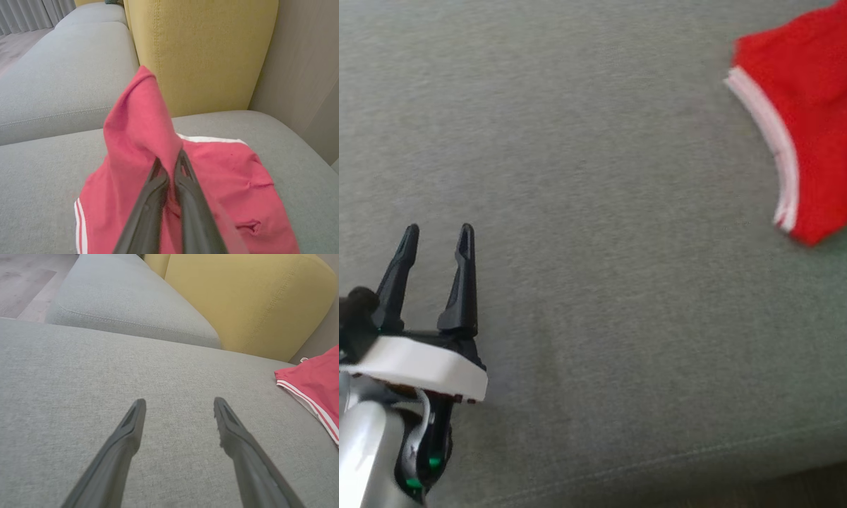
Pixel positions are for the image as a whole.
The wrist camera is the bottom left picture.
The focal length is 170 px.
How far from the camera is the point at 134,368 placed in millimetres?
246

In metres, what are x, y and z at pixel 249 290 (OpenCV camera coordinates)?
(0.279, -0.316, 0.595)

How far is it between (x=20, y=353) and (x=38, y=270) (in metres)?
2.136

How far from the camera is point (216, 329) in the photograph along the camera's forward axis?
0.742 metres

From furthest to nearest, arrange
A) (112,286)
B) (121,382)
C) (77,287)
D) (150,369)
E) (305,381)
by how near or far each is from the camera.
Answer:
1. (112,286)
2. (77,287)
3. (305,381)
4. (150,369)
5. (121,382)

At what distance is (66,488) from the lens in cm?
11.7

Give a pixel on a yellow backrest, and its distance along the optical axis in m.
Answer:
(249, 300), 0.590 m

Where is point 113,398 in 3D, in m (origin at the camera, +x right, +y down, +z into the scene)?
(-0.061, 0.019, 0.190)

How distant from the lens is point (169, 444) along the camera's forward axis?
16.4cm

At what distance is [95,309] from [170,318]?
0.223 m

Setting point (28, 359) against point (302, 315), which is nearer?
point (28, 359)

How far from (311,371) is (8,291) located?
5.606 ft

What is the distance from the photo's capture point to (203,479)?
0.146 m

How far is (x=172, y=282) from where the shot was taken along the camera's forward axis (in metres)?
1.242

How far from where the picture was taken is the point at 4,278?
133.6cm

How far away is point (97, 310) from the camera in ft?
1.548

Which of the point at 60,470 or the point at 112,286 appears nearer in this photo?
the point at 60,470

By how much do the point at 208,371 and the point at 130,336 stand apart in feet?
0.552
